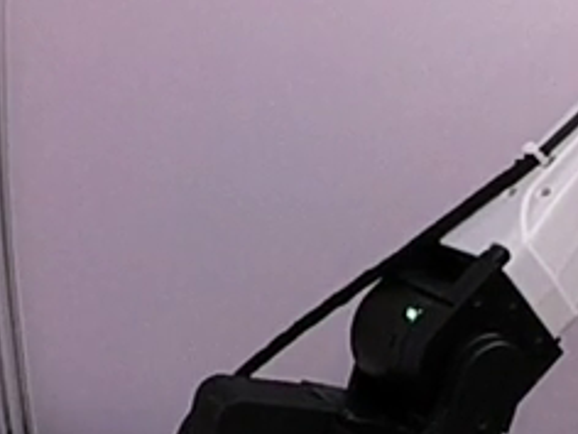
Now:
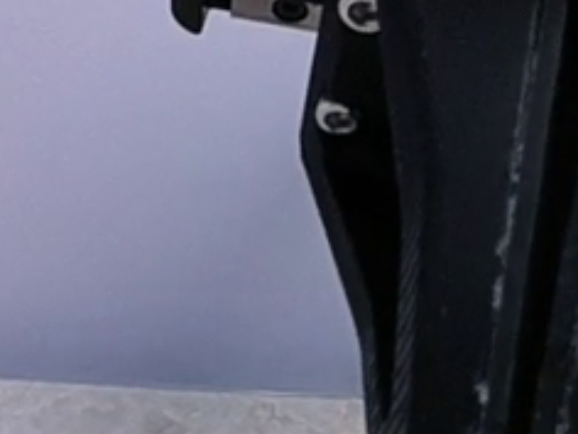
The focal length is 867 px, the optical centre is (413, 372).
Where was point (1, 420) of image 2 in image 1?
out of view
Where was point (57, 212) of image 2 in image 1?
[249, 328]
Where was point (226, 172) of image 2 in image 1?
hidden
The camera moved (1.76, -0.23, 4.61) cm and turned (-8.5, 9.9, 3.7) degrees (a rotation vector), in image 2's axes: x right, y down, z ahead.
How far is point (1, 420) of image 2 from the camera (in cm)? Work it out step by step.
Match in image 1: out of view, so can't triangulate
Estimated depth ≈ 67.3 cm
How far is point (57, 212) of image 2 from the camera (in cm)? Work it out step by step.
Match in image 1: (249, 328)
Lens distortion: too large to triangulate
Estimated depth ≈ 74.7 cm
